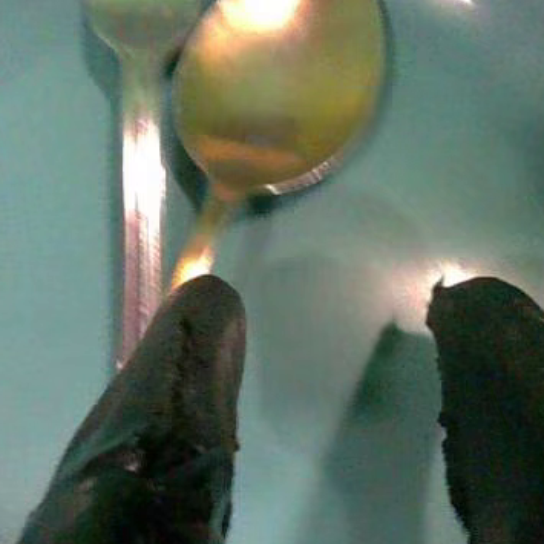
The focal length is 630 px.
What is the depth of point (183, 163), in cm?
11.8
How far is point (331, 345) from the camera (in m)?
0.114
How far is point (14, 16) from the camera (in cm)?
12.0
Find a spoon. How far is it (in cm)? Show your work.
Pixel: (278, 75)
Opposite edges: (174, 115), (367, 120)
Apparent span = √((367 − 174)² + (120 − 115)²) = 193 px
True span ≈ 3.7 cm
Distance = focal length × true span ÷ apparent span = 630 × 3.7 ÷ 193 = 12.1 cm
